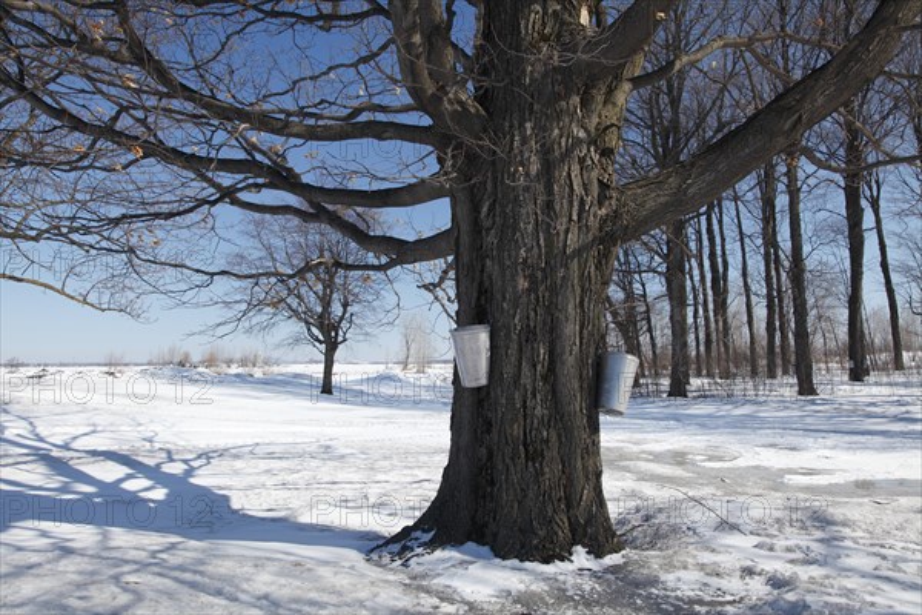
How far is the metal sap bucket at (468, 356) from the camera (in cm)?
402.7
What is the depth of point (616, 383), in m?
4.09
